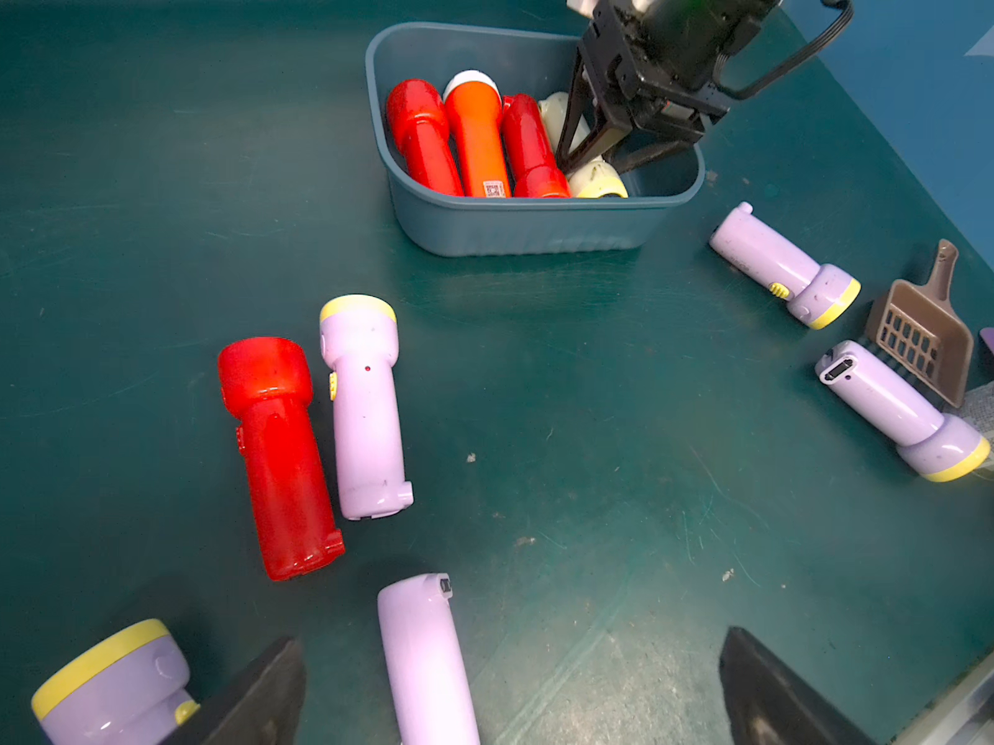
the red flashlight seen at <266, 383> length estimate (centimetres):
11.5
